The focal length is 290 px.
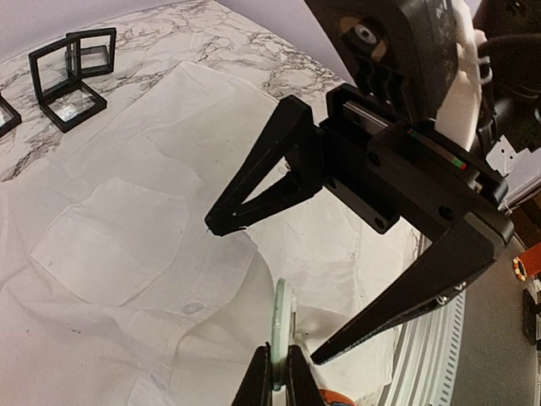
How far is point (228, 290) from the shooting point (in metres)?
0.257

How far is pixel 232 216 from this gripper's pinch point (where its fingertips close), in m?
0.076

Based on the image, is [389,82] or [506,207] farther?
[506,207]

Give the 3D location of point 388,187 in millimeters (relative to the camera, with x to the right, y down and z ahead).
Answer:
(58, -11, 140)

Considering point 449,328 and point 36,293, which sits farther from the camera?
point 449,328

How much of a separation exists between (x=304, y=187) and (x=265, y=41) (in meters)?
0.548

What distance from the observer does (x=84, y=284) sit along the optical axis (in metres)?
0.199

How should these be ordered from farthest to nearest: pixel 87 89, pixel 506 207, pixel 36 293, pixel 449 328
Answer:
pixel 506 207, pixel 449 328, pixel 87 89, pixel 36 293

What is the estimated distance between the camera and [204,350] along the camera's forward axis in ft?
0.715

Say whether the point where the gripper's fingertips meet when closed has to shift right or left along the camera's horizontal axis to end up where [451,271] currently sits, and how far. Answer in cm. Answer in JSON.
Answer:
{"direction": "right", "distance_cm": 5.9}

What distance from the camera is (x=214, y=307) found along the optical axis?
0.795ft

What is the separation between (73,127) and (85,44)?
211 millimetres

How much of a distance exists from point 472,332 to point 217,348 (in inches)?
16.27

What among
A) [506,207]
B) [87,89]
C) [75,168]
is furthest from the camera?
[506,207]

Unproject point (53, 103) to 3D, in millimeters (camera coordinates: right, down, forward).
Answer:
(-286, -135, 273)

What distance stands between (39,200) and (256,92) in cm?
35.6

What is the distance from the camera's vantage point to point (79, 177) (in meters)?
0.248

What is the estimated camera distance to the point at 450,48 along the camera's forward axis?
0.058 meters

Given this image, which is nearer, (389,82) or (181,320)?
(389,82)

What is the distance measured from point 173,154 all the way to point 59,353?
0.239 meters

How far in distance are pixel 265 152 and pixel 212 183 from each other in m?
0.191

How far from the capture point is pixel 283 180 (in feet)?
0.568

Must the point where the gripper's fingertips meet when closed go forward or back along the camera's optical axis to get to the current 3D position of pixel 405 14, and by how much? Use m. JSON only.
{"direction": "back", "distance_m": 0.044}

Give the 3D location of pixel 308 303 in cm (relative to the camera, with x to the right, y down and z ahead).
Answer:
(3.3, 9.7, 28.2)

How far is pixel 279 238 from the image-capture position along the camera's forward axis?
310 mm

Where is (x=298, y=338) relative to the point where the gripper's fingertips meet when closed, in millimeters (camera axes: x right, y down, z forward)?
(21, 72, 163)

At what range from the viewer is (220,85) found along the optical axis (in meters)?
0.417
